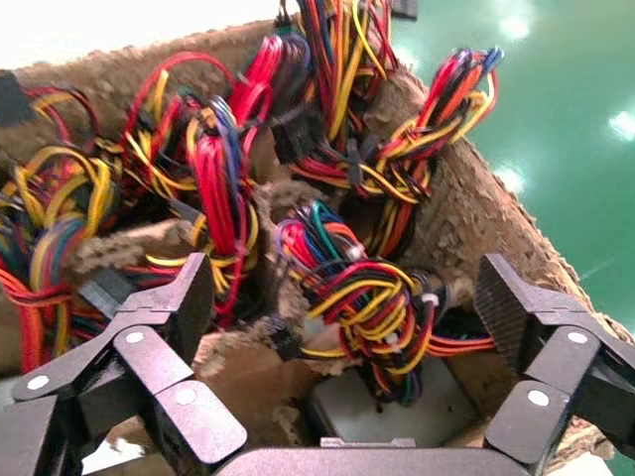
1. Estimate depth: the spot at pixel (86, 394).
0.088m
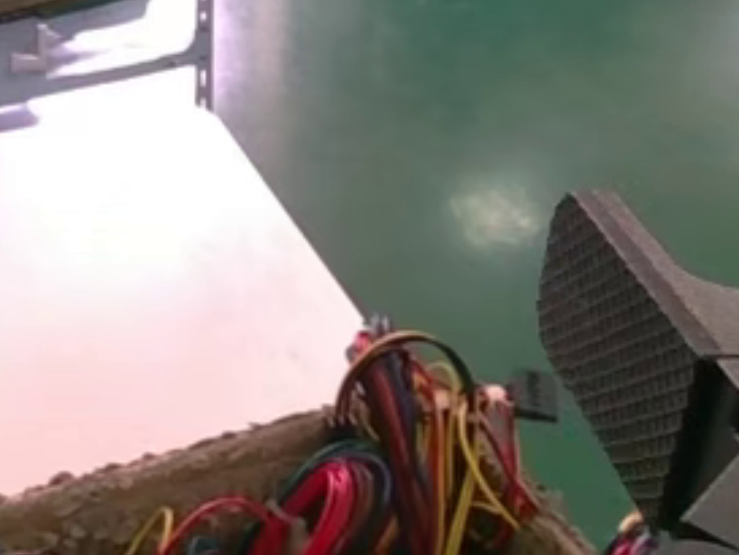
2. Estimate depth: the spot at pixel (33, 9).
1.640m
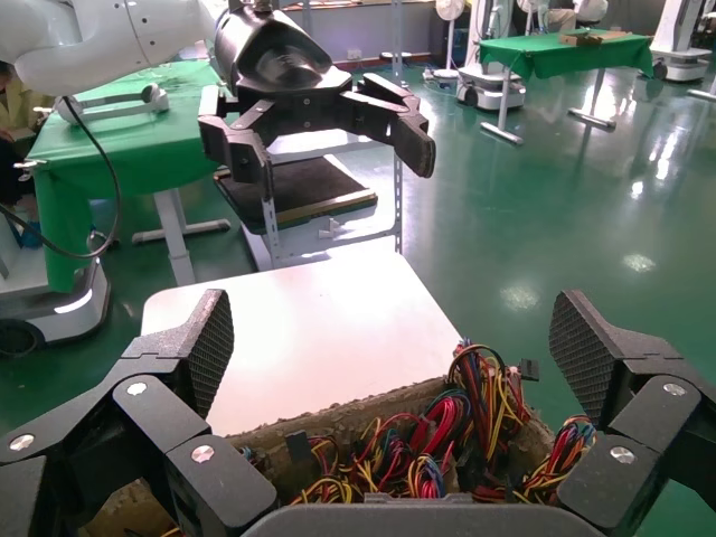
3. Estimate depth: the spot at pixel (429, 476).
0.348m
